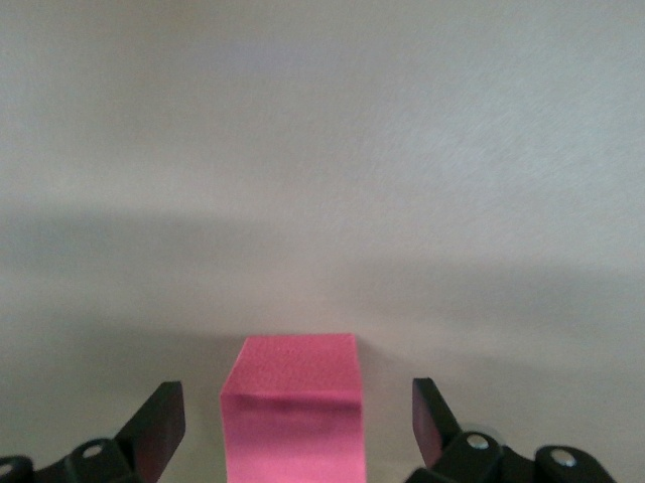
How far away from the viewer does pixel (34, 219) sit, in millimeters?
209 mm
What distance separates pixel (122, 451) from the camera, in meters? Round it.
0.11 m
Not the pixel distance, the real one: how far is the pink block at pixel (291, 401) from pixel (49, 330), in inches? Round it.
6 in
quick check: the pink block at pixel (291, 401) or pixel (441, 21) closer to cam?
The pink block at pixel (291, 401)
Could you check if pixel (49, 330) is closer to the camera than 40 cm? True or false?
True
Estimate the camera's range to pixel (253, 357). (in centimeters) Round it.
19 cm
